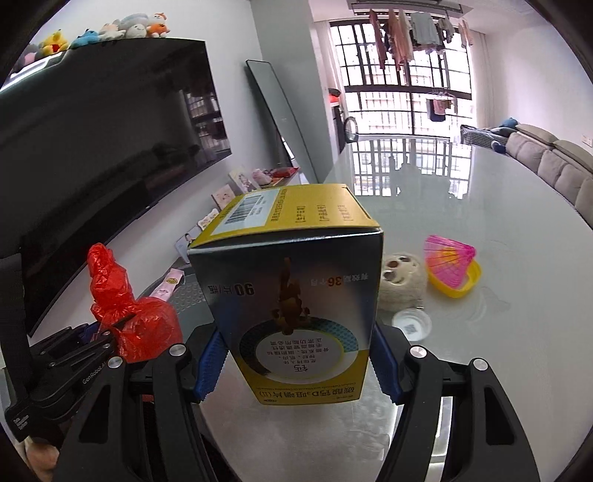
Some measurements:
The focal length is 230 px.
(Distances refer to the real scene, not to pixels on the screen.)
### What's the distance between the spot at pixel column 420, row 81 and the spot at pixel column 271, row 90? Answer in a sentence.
It's about 281.3 cm.

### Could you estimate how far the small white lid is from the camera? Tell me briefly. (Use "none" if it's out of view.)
Around 21.0 cm.

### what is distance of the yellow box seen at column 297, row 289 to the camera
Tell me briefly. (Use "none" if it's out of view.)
Depth: 7.5 cm.

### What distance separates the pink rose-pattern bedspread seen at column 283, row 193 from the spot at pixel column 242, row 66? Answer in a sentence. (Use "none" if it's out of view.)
none

